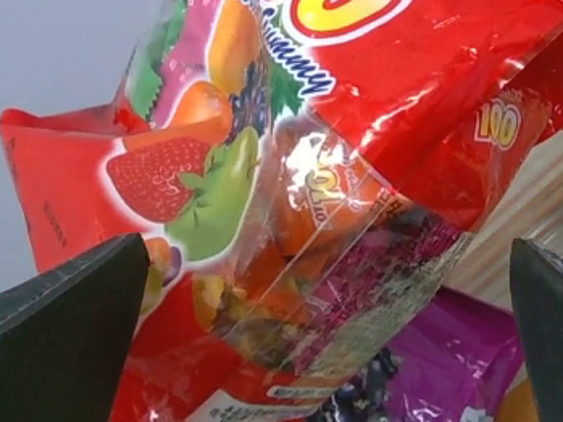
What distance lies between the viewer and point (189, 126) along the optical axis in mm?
178

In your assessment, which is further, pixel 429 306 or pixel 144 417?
pixel 429 306

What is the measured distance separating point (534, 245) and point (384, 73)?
4.9cm

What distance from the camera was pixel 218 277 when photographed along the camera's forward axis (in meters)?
0.141

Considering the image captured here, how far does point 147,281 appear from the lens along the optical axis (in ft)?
0.502

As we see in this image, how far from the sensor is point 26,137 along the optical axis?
20.2 centimetres

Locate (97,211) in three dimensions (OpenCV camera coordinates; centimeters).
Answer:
(-4.7, 0.0, 17.2)

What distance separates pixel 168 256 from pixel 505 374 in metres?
0.173

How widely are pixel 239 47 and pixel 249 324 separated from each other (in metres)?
0.071

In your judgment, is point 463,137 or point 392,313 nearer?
point 463,137

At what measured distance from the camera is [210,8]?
0.574 feet

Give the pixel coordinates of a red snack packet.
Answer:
(318, 79)

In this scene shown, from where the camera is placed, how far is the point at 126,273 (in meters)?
0.142

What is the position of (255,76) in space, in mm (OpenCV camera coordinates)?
(-6, -33, 154)

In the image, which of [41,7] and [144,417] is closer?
[144,417]

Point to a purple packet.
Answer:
(460, 371)

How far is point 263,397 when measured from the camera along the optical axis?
0.153 metres

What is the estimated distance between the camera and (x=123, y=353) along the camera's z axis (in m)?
0.142
